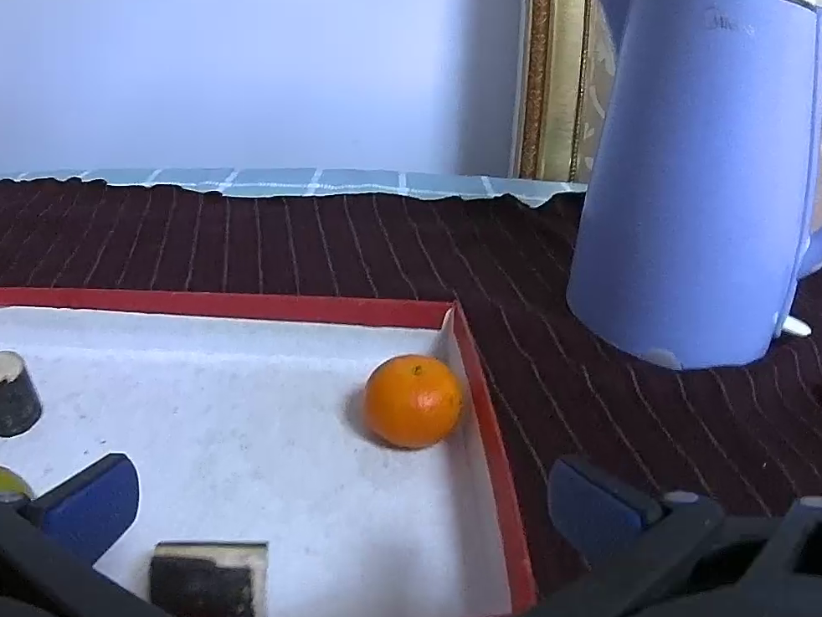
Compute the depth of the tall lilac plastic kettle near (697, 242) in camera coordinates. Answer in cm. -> Somewhere near 30.0 centimeters.
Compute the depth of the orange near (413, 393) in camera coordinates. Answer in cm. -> Somewhere near 25.2 centimeters.
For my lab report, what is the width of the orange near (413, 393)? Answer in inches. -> Probably around 1.6 inches.
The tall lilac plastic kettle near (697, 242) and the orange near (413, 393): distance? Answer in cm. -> Somewhere around 18.5 centimeters.
